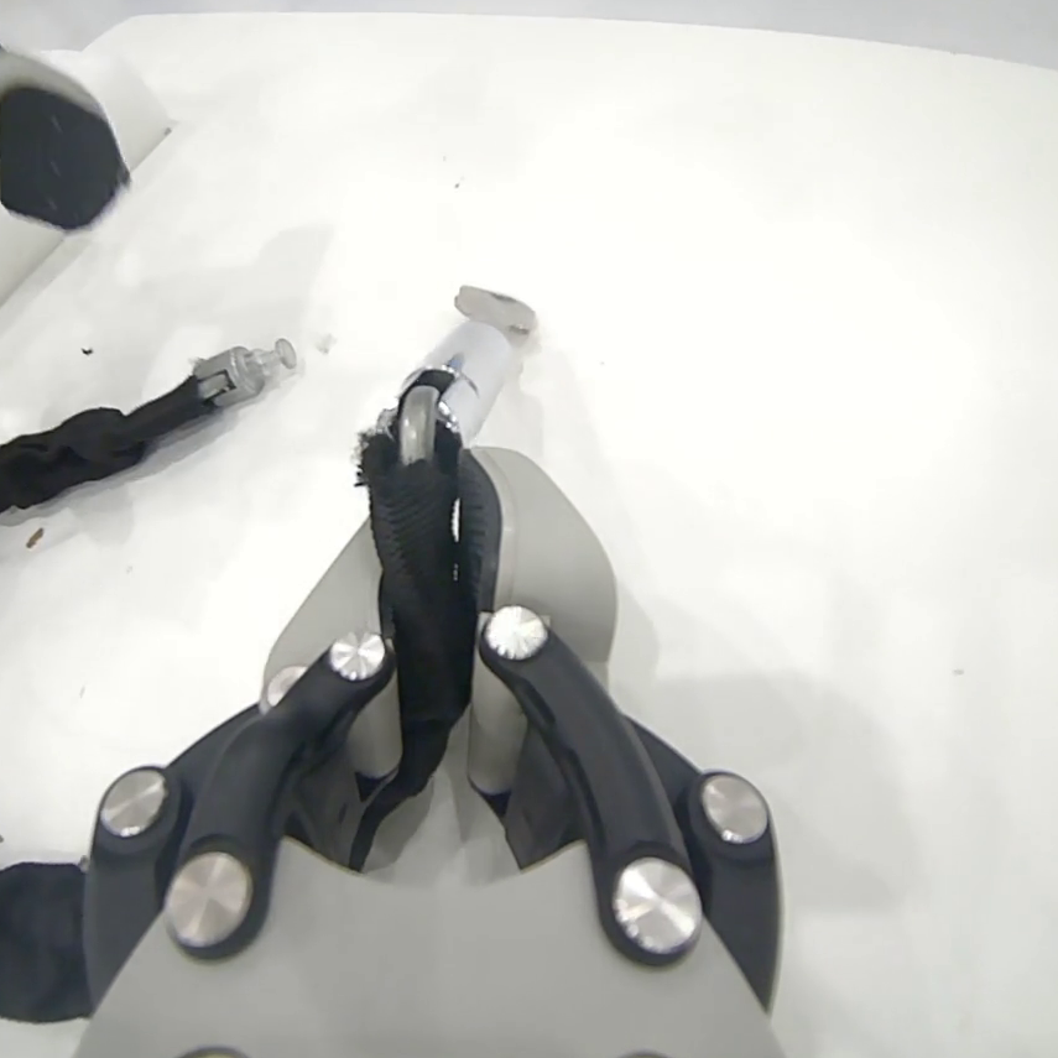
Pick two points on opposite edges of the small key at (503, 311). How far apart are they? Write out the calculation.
Actual size ≈ 2.7 cm
Edge pixels: (456, 295), (536, 323)
Size in pixels = √((536 − 456)² + (323 − 295)²) = 85 px
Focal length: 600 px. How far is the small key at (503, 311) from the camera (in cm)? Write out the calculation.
Depth = focal length × actual size ÷ size in pixels = 600 × 2.7 ÷ 85 = 19.1 cm
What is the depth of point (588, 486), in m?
0.152
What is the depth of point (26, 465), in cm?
21.6
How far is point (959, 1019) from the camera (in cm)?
8.6
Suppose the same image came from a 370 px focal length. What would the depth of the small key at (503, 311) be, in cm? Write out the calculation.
Depth = focal length × actual size ÷ size in pixels = 370 × 2.7 ÷ 85 = 11.8 cm
